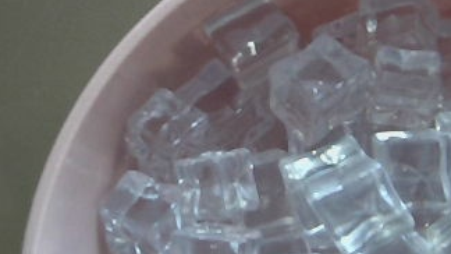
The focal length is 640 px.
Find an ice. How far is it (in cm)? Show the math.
Location: (320, 85)
Endpoints: (276, 114), (366, 61)
Size in the image = sqrt((366 - 276)^2 + (114 - 61)^2) = 104 px
Physical size ≈ 3.2 cm
Distance = focal length * physical size / size in the image = 640 * 3.2 / 104 = 19.7 cm
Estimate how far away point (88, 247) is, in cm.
19.4
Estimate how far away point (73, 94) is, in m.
0.256
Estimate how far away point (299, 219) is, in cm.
19.7
